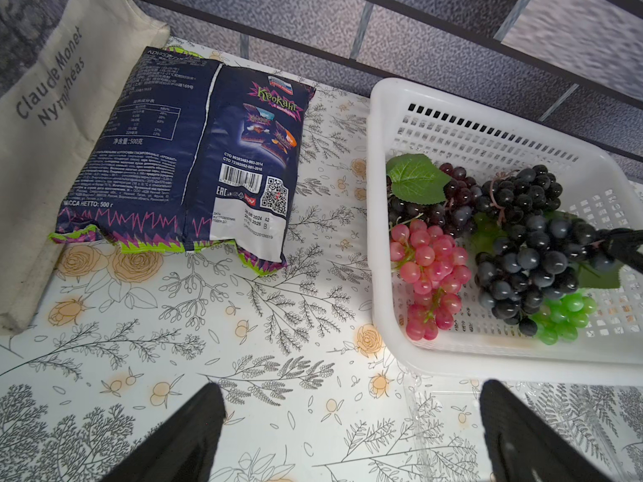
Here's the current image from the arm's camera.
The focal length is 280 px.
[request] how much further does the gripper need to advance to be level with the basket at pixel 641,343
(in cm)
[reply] That'd be 15.9 centimeters.
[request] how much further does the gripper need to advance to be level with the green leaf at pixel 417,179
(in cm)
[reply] That'd be 23.7 centimeters.
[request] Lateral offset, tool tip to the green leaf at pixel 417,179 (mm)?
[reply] Maybe 76 millimeters to the right.
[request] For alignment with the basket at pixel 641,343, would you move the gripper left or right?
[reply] I'm going with right.
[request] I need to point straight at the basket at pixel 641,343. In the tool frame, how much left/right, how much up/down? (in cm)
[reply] It's 31.8 centimeters to the right and 15.0 centimeters down.
